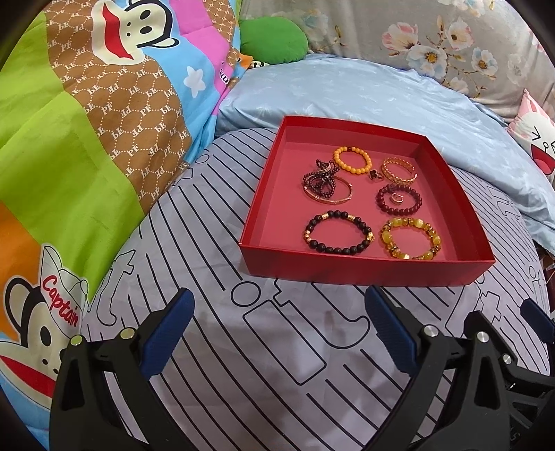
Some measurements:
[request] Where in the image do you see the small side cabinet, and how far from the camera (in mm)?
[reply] This image doesn't seem to have a small side cabinet in it.
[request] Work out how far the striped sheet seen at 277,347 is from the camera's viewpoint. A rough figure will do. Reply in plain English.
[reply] The scene depth at the striped sheet seen at 277,347 is 148 millimetres.
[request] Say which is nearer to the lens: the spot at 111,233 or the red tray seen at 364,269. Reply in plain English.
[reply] Of the spot at 111,233 and the red tray seen at 364,269, the camera is closer to the red tray seen at 364,269.
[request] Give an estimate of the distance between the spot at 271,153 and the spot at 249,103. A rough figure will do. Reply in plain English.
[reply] From the spot at 271,153 to the spot at 249,103 it is 220 millimetres.
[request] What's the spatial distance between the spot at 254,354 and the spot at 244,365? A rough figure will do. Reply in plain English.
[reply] distance from the spot at 254,354 to the spot at 244,365 is roughly 13 millimetres
